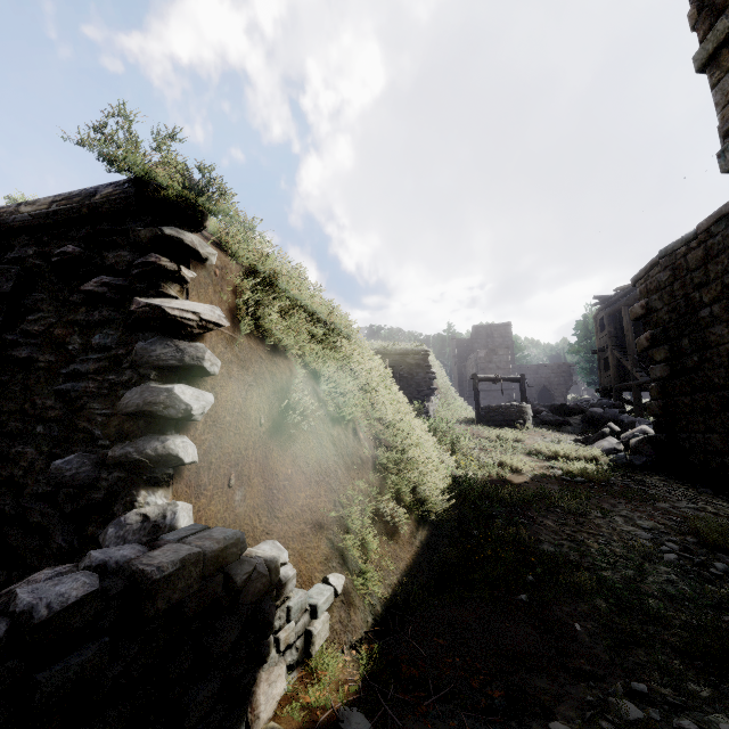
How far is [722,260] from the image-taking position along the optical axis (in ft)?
22.5

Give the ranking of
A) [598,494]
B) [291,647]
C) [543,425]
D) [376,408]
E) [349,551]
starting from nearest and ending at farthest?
[291,647] → [349,551] → [376,408] → [598,494] → [543,425]

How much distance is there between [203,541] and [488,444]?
8.79 metres

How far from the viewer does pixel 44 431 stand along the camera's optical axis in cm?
213

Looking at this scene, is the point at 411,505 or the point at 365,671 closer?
the point at 365,671

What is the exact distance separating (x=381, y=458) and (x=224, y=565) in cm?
241

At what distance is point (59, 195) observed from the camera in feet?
8.70

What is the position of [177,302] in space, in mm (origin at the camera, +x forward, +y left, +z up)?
(2055, 1056, 350)

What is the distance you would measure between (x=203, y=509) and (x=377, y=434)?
90.8 inches

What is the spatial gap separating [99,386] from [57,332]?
64 cm

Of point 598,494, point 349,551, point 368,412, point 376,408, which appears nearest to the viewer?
point 349,551

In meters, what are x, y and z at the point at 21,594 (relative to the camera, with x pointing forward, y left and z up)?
(0.92, 0.87, -0.58)

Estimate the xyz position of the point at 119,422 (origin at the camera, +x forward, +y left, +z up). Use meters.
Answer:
(1.88, 1.26, -0.30)

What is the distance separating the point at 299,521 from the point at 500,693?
4.93ft

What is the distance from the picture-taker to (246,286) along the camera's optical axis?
291 centimetres

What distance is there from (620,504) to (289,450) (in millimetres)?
6071

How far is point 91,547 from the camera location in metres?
1.69

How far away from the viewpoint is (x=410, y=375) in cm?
1641

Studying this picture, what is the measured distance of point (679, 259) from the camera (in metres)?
7.99

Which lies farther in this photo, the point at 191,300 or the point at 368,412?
the point at 368,412

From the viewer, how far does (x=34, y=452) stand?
211 centimetres

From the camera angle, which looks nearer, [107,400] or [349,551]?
[107,400]

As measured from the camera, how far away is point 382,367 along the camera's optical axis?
612 cm
